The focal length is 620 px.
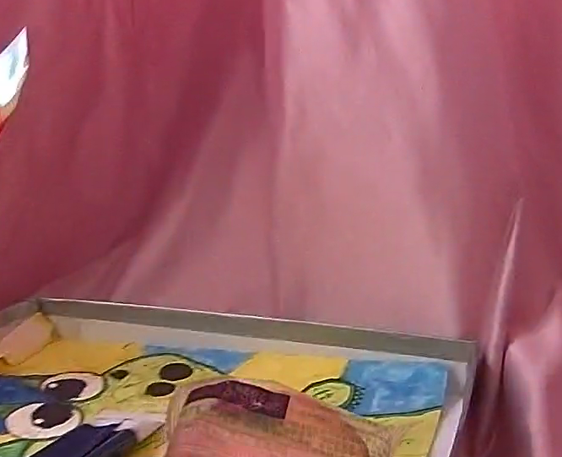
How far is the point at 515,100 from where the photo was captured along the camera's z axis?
1.158 ft

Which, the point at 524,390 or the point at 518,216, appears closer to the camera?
the point at 524,390

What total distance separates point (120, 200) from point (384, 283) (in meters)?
0.280

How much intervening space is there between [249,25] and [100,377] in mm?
323

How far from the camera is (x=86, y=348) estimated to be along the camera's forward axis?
458 millimetres

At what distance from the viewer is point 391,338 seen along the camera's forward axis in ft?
1.233

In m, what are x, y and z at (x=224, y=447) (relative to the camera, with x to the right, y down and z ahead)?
(-0.011, 0.043, 0.119)

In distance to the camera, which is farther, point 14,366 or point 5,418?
point 14,366

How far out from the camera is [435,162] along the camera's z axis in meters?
0.361

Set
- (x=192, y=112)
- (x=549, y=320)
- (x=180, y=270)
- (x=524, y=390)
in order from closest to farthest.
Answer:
(x=524, y=390) → (x=549, y=320) → (x=180, y=270) → (x=192, y=112)

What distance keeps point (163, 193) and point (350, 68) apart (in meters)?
0.227

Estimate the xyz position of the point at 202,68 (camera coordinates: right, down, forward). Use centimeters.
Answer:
(-7.0, -14.6, 55.5)

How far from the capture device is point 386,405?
348mm

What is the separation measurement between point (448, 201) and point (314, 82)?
4.45 inches

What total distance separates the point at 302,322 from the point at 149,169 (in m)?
0.249

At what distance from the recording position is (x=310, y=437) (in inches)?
4.79

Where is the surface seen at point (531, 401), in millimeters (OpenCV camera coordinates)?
(127, 84, 289)

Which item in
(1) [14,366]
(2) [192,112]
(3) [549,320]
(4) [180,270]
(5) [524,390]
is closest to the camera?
(5) [524,390]

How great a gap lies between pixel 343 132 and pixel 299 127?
0.033m

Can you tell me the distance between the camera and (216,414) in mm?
125

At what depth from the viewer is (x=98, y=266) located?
21.63 inches

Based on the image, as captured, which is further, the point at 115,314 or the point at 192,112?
the point at 192,112

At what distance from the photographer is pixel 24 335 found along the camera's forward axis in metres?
0.460
